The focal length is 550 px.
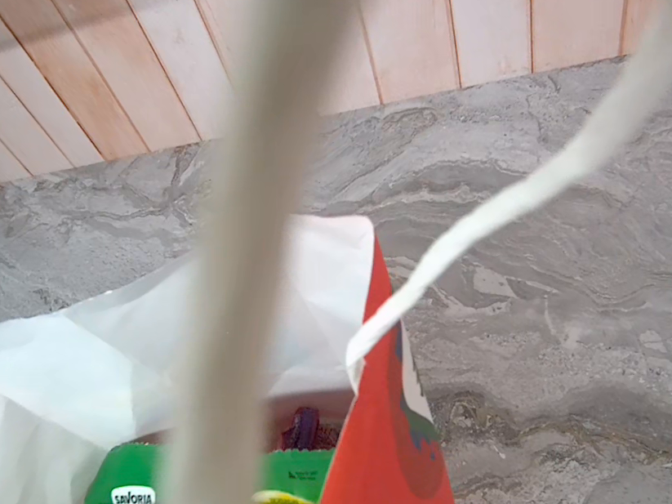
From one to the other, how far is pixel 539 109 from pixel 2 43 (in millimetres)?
538

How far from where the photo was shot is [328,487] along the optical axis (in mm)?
91

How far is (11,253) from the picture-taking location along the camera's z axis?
636 millimetres

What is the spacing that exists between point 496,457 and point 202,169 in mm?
424

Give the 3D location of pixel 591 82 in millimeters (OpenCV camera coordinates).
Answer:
(221, -134, 506)

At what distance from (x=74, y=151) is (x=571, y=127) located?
55.5 cm

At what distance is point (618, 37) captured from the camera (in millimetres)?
505

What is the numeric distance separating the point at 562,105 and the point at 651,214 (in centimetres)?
13.3

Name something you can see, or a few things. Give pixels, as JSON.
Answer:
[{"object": "white cord handle", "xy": [226, 354]}]

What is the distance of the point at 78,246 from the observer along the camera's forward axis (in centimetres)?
60.4

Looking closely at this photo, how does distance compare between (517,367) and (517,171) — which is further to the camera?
(517,171)

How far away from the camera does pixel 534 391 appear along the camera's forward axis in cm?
35.5

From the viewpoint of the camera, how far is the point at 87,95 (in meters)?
0.622

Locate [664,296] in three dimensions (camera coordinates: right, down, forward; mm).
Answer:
(216, 30, 369)

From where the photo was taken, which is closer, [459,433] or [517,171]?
[459,433]

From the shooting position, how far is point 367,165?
0.532 m

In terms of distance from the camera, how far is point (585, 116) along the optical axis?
48.5 centimetres

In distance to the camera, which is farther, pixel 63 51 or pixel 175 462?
pixel 63 51
